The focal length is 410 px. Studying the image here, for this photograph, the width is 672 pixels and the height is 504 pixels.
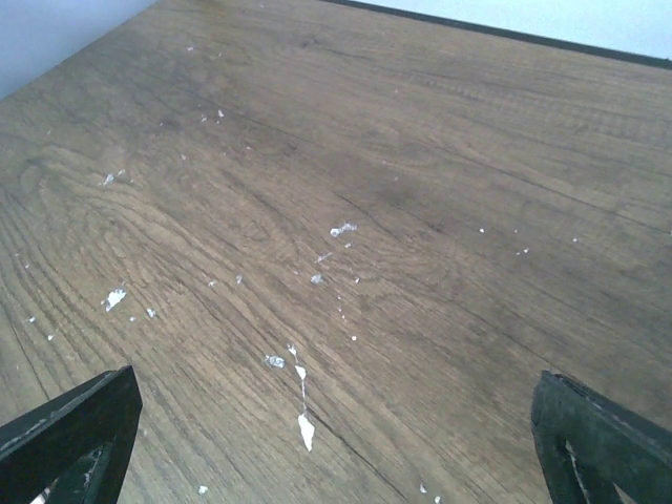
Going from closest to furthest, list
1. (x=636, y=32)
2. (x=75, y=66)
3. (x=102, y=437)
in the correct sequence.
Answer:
1. (x=102, y=437)
2. (x=636, y=32)
3. (x=75, y=66)

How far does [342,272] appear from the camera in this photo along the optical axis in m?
0.30

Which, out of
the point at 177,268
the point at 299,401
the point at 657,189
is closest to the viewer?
the point at 299,401

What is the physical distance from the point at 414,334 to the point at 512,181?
0.15 m

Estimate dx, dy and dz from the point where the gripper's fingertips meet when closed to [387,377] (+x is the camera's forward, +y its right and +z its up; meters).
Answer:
(0.159, 0.032, -0.044)

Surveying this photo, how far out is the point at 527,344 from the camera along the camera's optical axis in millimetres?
246

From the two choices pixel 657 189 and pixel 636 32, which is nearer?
pixel 657 189

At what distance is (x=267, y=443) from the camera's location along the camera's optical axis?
248 mm

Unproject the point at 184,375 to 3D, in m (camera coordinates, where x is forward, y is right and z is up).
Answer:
(0.287, -0.105, -0.087)

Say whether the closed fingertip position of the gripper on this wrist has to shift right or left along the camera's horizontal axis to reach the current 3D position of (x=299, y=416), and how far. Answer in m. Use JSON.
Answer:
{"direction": "left", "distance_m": 0.023}

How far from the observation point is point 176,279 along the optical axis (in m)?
0.34

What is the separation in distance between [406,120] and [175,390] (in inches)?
11.85

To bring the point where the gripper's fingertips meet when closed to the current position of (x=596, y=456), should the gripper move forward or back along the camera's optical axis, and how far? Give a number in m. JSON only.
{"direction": "back", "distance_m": 0.023}

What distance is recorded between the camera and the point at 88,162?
18.36 inches

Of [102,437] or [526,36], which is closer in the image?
[102,437]

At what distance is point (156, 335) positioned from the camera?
31.1 cm

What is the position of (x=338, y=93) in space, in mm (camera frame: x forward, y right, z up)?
(432, 5, 167)

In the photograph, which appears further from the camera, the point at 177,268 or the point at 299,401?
the point at 177,268

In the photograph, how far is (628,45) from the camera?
0.39 meters

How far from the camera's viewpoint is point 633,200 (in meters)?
0.28

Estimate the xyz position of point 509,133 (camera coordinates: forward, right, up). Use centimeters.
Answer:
(34.6, 14.9, 10.0)

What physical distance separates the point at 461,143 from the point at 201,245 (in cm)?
24.1

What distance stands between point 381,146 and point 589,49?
23.0 centimetres

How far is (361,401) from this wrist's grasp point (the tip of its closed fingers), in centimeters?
16.5

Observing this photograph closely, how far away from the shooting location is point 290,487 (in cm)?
23.1

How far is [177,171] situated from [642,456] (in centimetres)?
42.8
